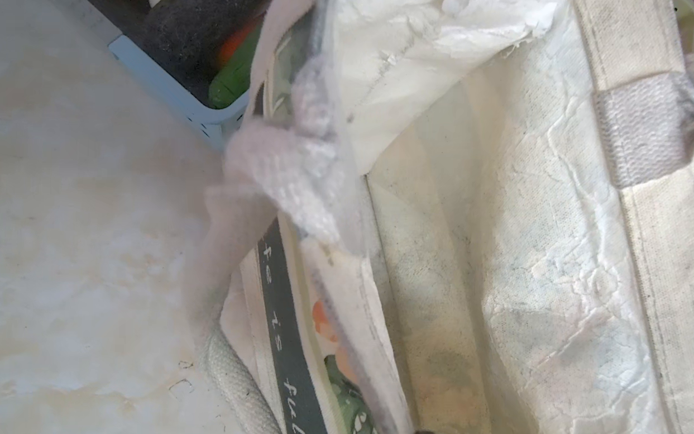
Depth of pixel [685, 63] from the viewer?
128 mm.
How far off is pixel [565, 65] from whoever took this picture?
144 mm.
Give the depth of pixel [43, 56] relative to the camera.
298 mm.
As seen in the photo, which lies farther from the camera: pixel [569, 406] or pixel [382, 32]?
Pixel [569, 406].
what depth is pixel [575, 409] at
149 mm.
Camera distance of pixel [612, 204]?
145 mm.
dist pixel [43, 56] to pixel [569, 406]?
383 mm.
